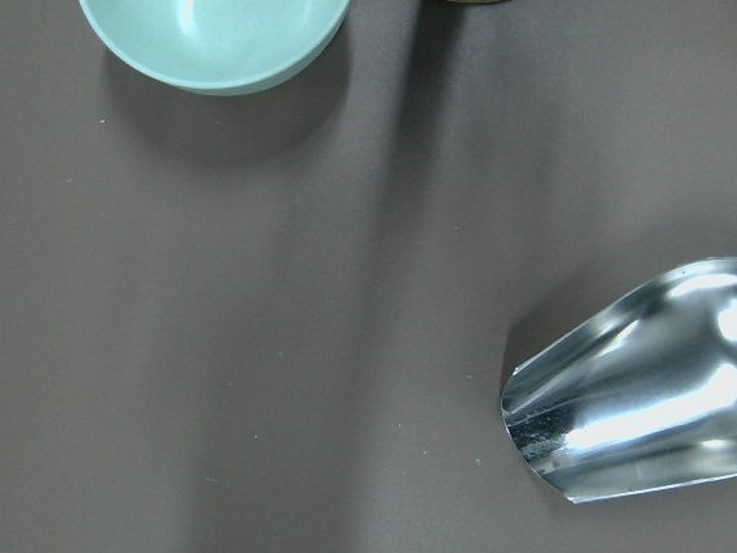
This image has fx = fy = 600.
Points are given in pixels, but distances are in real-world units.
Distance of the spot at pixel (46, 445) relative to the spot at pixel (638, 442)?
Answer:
approx. 30.4 cm
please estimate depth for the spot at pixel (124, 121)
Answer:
approx. 32.7 cm
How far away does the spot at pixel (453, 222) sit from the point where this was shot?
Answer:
approx. 32.0 cm
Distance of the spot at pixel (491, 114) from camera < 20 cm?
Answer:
no
